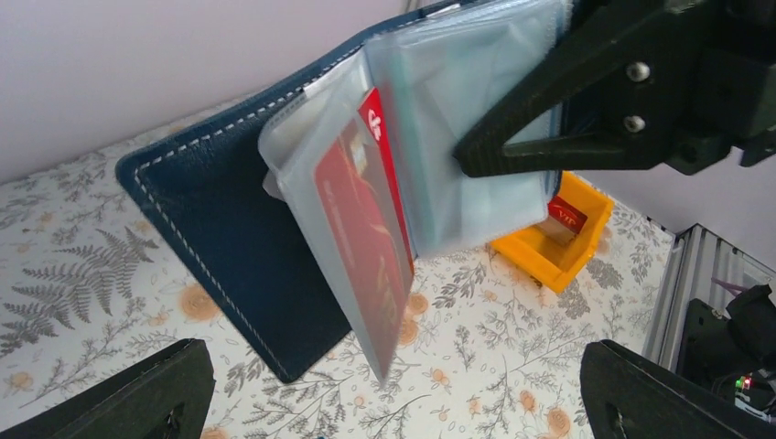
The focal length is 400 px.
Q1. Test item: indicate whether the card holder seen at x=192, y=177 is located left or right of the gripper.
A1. left

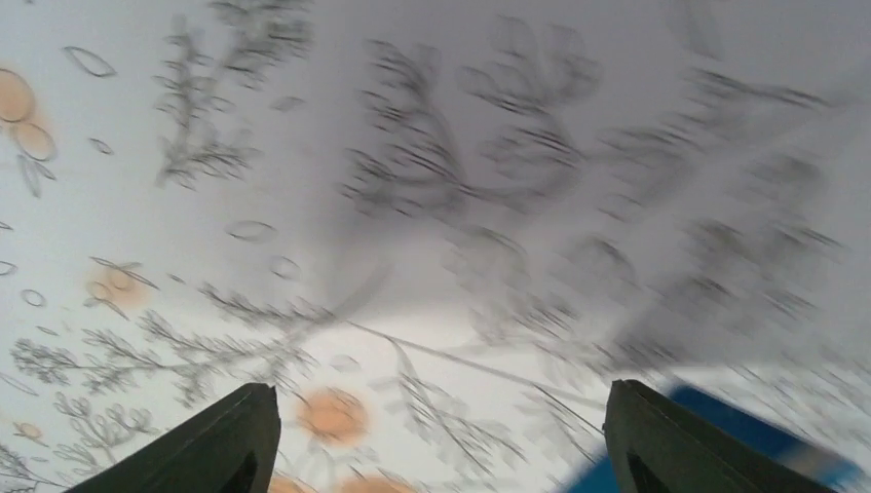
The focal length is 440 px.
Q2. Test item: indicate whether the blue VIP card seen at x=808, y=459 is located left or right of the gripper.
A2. right

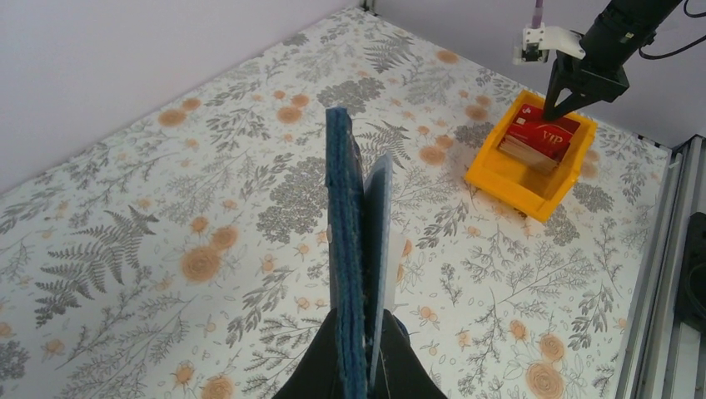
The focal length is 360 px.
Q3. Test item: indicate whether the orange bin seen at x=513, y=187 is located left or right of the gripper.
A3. right

